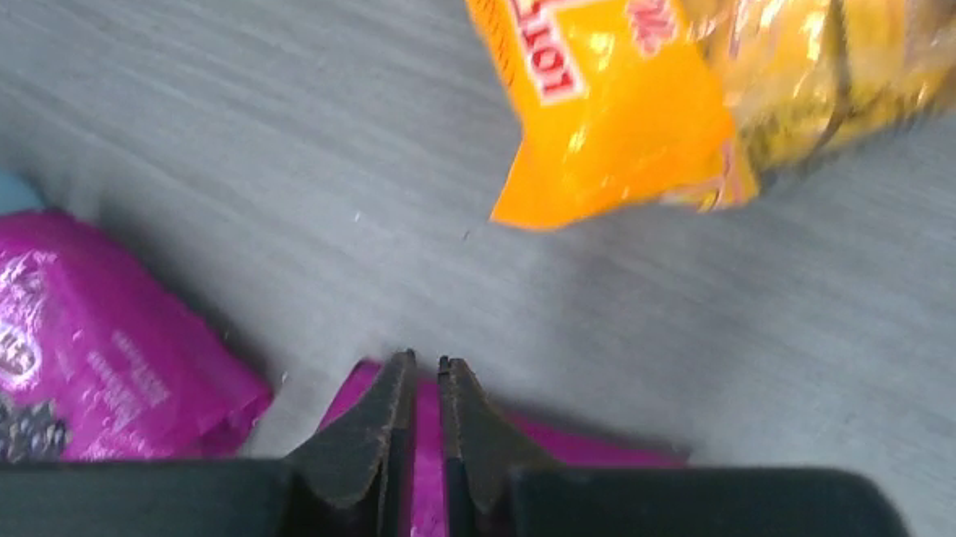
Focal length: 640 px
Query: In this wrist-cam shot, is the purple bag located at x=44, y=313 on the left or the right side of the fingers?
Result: left
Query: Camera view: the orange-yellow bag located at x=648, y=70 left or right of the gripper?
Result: right
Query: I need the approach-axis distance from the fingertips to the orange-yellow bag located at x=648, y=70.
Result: 2.1 inches
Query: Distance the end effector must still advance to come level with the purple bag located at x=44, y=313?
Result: 2.6 inches
